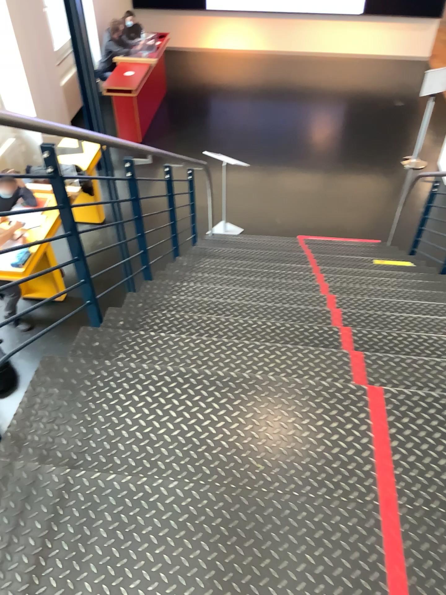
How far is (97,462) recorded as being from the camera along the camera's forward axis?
144 centimetres

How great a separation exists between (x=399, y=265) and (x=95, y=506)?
3648 millimetres

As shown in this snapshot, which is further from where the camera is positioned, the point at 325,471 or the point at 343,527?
the point at 325,471

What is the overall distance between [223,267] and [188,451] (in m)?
2.36

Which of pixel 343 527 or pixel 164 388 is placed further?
pixel 164 388

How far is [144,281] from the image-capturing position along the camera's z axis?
320 centimetres

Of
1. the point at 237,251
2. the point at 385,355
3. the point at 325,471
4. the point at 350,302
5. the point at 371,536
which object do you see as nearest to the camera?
the point at 371,536

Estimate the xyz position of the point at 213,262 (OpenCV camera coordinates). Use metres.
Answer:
(-0.07, -0.23, 3.92)

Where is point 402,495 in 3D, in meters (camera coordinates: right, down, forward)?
(0.50, 0.57, 1.37)

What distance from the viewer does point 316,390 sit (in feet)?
5.55

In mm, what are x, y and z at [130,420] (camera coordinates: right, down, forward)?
(-289, 406, 1552)

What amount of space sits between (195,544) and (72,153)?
4.73 feet

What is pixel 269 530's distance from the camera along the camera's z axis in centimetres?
130

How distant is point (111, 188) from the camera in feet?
8.35

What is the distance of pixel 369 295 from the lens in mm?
3072

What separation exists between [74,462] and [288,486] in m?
0.62

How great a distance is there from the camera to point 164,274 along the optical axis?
3465 millimetres

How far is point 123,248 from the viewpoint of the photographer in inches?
113

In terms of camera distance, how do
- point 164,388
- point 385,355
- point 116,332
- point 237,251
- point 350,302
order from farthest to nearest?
point 237,251 > point 350,302 > point 116,332 > point 385,355 > point 164,388

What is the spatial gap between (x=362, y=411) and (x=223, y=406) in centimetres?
45

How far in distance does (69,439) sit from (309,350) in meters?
1.00

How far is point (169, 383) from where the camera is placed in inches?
67.6

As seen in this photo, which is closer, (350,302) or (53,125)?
(53,125)
